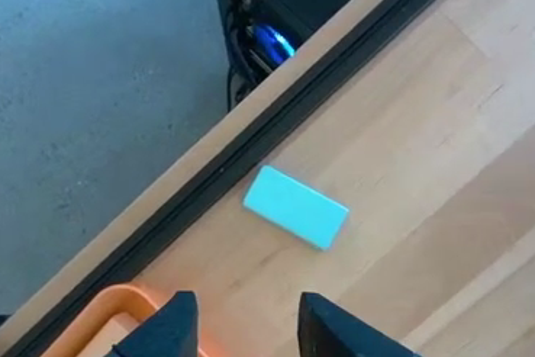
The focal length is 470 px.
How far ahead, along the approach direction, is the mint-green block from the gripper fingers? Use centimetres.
18.9cm
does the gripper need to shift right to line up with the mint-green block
yes
